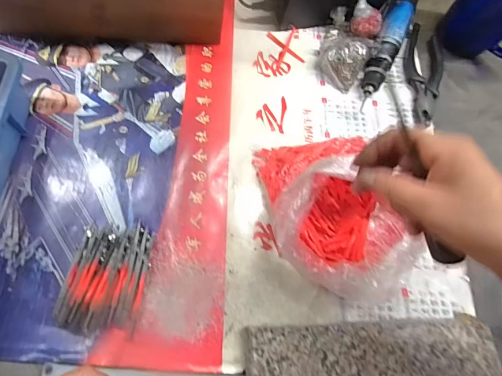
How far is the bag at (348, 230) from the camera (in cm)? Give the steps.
Edge pixels: (293, 146), (382, 300)
Actual size parallel to the image plane ≈ 19.0 cm
Size in pixels = sqrt((382 - 293)^2 + (300 - 146)^2) = 178 px
Focal length ≈ 340 px
Distance from the camera = focal length * actual size / size in pixels = 340 * 19.0 / 178 = 36.3 cm
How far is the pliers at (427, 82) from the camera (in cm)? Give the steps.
Edge pixels: (419, 23), (419, 124)
Actual size parallel to the image plane ≈ 14.3 cm
Size in pixels = 124 - 23 = 101 px
Distance from the camera = focal length * actual size / size in pixels = 340 * 14.3 / 101 = 48.1 cm
